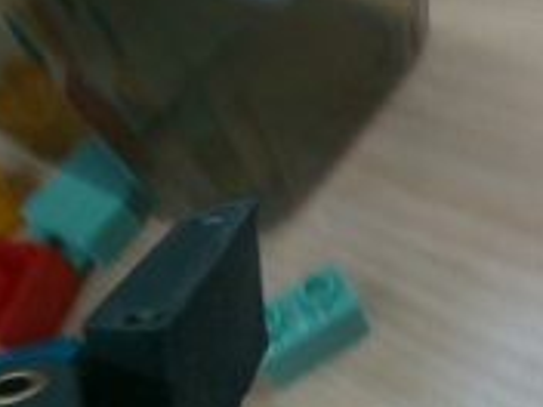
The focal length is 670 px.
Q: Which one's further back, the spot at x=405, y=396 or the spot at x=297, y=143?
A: The spot at x=297, y=143 is more distant.
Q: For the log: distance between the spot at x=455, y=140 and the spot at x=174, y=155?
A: Around 3.8 inches, point to point.
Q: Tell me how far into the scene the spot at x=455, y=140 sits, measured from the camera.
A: 8.7 inches.
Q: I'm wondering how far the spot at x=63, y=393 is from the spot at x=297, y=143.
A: Just about 5.6 inches.
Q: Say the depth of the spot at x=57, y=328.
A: 8.8 inches, roughly.
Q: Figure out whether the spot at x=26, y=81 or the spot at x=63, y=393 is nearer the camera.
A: It looks like the spot at x=63, y=393 is nearer.
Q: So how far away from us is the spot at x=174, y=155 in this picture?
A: Maybe 7.1 inches.
